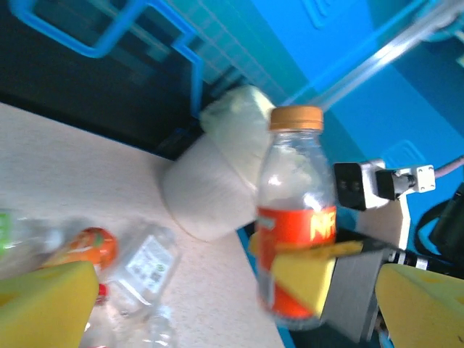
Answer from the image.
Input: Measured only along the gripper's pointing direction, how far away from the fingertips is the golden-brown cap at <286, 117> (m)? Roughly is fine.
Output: About 0.12 m.
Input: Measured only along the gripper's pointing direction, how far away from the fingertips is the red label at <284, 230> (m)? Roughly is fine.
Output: About 0.09 m.
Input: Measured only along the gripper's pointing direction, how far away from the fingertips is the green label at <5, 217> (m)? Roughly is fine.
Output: About 0.18 m.
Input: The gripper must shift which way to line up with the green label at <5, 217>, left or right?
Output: Left.
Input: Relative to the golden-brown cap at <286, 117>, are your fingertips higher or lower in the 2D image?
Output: Lower.
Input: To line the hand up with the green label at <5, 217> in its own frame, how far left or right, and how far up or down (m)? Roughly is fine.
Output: Left 0.26 m and down 0.11 m.
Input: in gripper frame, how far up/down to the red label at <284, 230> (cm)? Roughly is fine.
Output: Down 5 cm.
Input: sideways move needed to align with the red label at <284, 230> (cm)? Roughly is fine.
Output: Right 3 cm.
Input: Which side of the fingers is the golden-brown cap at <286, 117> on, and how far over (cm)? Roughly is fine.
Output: Right 3 cm.
